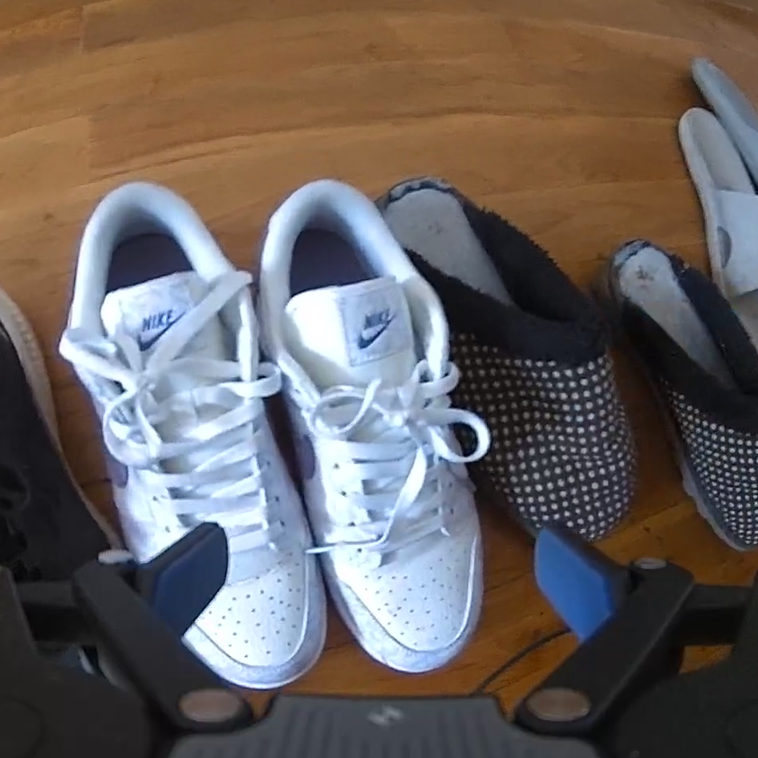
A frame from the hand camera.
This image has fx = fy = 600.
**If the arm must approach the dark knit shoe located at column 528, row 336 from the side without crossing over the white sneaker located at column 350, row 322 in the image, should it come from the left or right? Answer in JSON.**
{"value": "right"}

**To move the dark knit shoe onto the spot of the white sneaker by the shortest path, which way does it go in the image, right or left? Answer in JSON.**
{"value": "left"}

